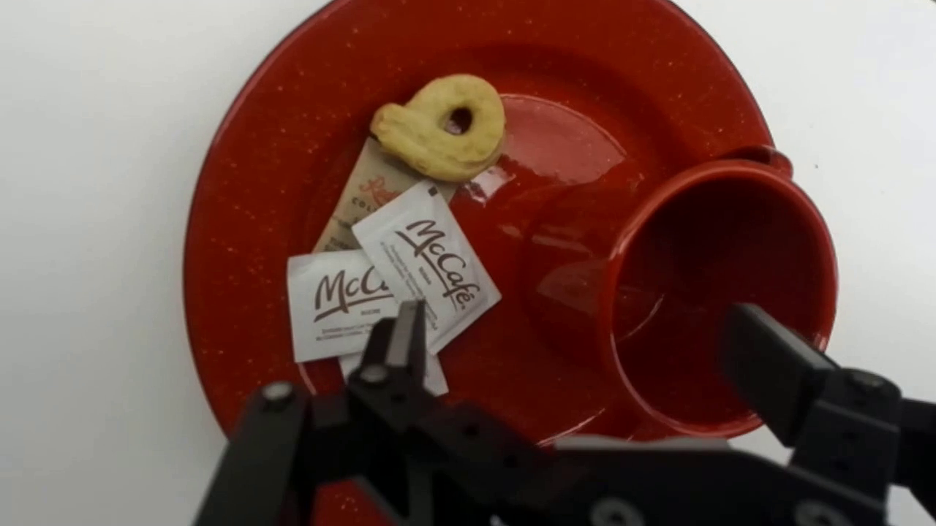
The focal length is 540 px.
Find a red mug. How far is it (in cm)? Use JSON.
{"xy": [641, 261], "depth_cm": 25.4}
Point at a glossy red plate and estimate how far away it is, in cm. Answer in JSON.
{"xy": [619, 82], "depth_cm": 23.4}
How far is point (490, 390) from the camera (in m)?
0.25
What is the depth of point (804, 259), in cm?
18.6
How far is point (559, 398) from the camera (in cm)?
25.8
